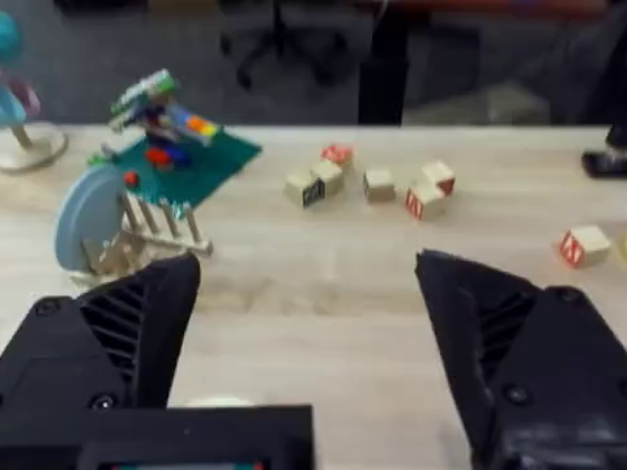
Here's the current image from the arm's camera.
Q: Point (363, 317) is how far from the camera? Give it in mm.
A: 467
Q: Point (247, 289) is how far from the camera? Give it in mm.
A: 492
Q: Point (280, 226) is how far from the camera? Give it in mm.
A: 551
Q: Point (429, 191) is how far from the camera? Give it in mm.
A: 540
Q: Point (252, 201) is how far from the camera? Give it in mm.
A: 579
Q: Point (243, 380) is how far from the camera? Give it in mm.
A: 427
